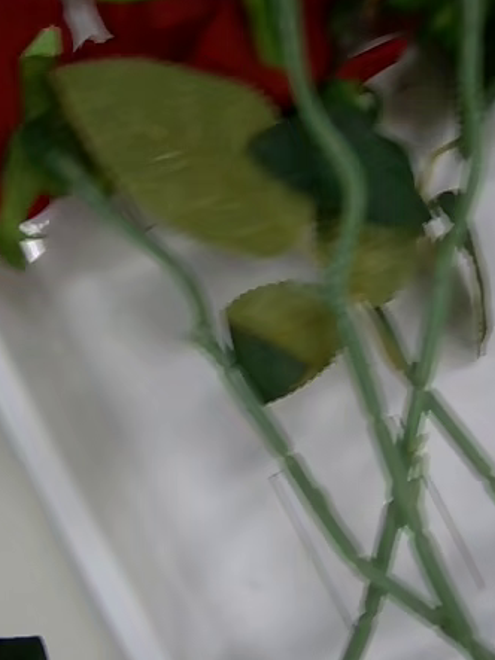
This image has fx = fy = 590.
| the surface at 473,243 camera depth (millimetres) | 204 |
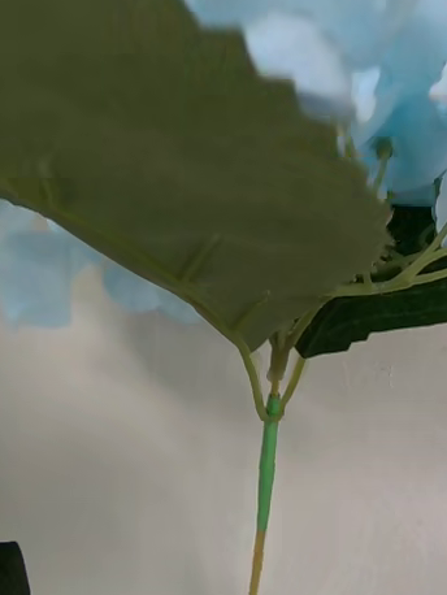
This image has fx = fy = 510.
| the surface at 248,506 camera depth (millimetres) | 189 |
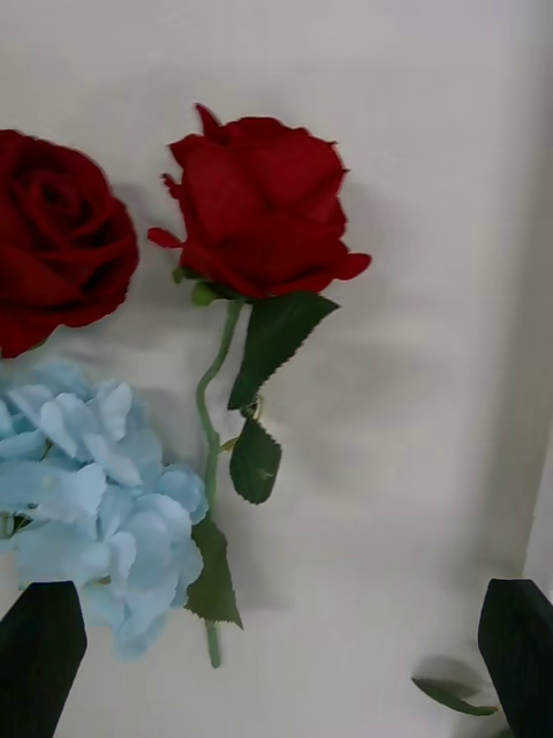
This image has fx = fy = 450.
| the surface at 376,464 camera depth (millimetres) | 237 |
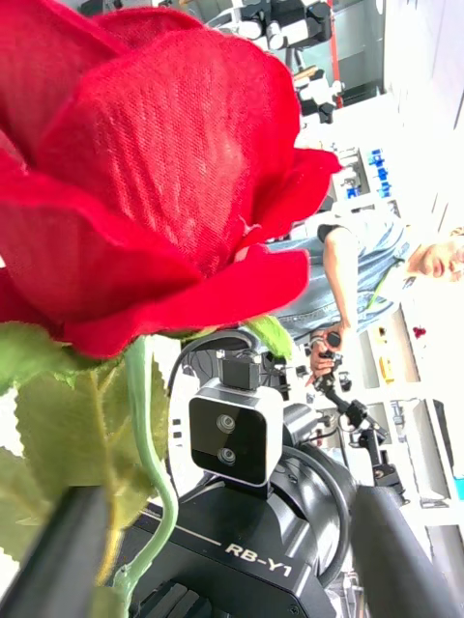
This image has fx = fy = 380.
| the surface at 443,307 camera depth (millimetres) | 4728 |
